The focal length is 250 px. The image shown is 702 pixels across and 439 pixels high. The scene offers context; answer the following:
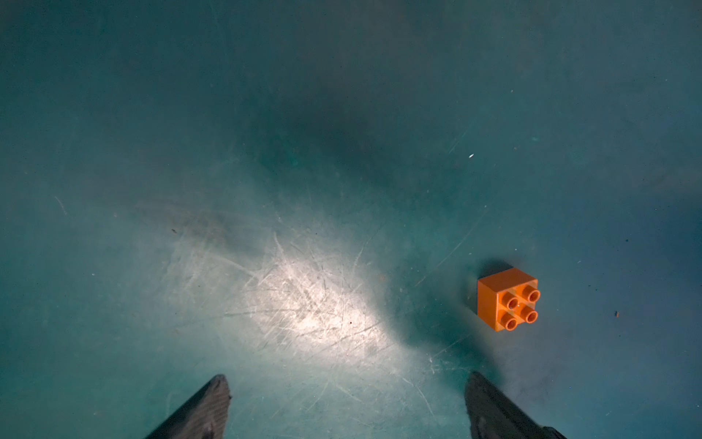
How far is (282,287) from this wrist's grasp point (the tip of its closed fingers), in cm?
6.8

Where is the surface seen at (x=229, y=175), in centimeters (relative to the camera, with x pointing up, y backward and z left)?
(2.6, -12.3, 5.9)

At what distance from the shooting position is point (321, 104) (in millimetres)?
122

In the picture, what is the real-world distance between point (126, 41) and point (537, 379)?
362 millimetres

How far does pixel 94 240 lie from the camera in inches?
4.71

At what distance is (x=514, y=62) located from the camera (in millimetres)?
134

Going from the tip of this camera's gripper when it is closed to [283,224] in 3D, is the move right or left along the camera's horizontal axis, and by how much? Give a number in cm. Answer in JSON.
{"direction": "left", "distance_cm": 3.6}

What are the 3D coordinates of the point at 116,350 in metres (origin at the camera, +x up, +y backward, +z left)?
(-0.063, -0.139, 0.131)

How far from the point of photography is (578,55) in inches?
5.54

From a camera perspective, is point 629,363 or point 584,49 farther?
point 629,363

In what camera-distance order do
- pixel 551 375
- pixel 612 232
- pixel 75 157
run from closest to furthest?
1. pixel 75 157
2. pixel 612 232
3. pixel 551 375

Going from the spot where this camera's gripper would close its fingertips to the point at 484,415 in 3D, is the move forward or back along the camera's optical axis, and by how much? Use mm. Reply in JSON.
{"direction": "back", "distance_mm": 21}

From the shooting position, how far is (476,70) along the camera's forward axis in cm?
13.2

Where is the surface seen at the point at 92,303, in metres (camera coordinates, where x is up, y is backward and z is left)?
(-0.035, -0.128, 0.134)

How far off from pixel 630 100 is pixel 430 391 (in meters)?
0.237

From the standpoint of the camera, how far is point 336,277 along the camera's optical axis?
15.3 centimetres

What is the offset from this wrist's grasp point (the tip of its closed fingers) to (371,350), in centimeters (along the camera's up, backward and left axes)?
(-3.0, -8.3, -1.8)

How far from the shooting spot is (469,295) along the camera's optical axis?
180 mm

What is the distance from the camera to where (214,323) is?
146 millimetres

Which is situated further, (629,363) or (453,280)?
(629,363)

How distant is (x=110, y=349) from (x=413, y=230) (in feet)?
0.613

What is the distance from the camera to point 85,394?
14.3cm

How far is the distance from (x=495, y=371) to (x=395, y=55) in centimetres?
24.2

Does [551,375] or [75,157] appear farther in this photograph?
[551,375]

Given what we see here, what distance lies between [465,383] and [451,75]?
22.0 centimetres

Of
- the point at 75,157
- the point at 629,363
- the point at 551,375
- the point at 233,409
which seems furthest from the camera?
the point at 629,363

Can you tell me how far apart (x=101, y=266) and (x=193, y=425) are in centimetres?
10.1
